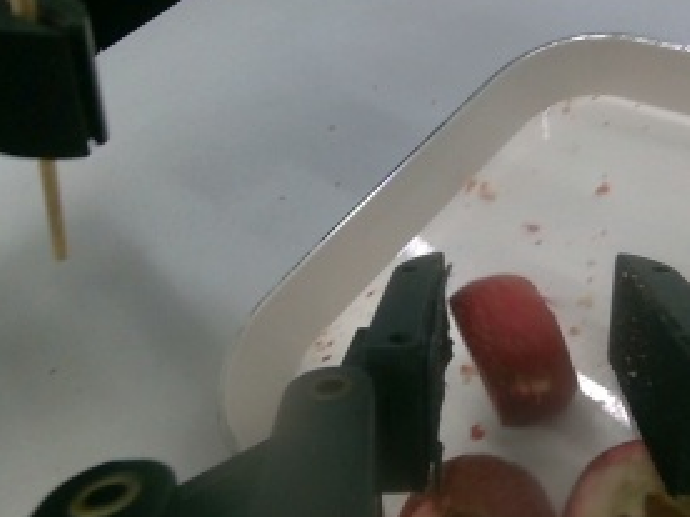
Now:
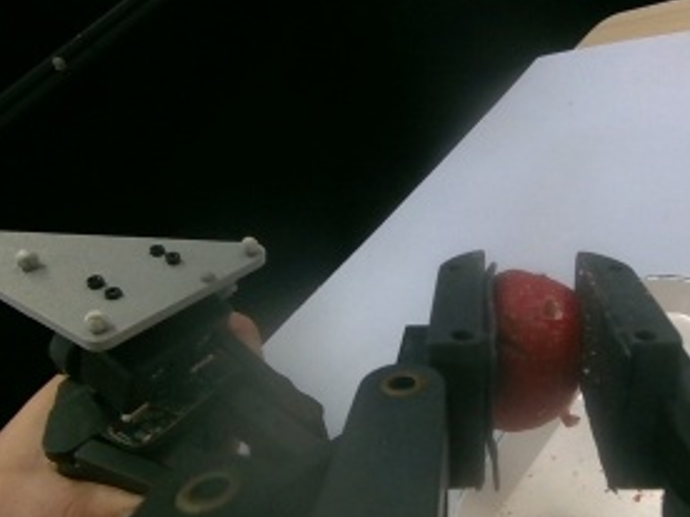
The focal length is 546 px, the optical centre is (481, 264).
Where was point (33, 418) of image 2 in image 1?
out of view
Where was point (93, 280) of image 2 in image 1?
out of view
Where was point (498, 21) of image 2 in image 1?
out of view
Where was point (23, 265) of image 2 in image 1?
out of view
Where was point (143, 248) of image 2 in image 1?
out of view
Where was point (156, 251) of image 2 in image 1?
out of view
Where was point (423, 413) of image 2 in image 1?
on the gripper
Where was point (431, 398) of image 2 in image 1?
on the gripper
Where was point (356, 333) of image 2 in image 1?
[145, 108]
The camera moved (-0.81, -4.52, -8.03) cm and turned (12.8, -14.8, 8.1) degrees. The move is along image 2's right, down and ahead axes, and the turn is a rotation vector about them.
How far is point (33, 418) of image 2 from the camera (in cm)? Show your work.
In image 1: out of view, so can't triangulate
Depth by eye: about 20.4 cm
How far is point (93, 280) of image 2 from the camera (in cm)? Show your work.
In image 1: out of view, so can't triangulate
Depth by eye: about 15.9 cm
